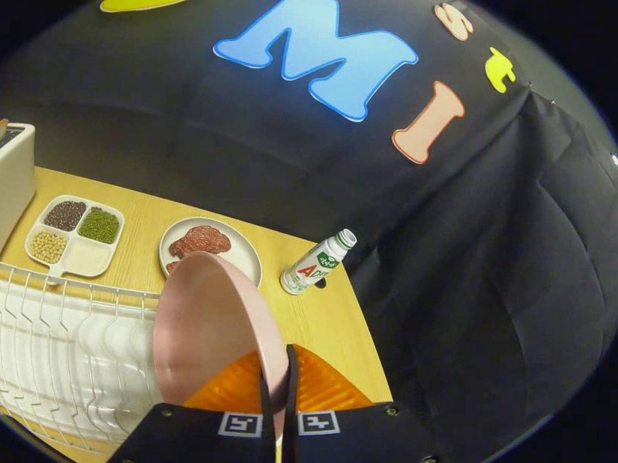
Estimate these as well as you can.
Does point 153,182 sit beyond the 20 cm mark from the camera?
yes
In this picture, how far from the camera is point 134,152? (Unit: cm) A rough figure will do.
roughly 39 cm
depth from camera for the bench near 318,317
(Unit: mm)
roughly 516 mm
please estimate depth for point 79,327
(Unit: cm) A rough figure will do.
roughly 18 cm
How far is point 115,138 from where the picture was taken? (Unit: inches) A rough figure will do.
roughly 14 in
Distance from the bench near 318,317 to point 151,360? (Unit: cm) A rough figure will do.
roughly 37 cm
